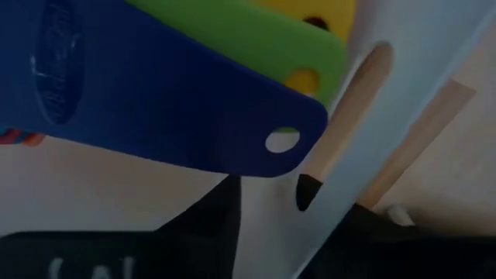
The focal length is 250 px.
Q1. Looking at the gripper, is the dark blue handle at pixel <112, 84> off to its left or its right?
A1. My answer: left.

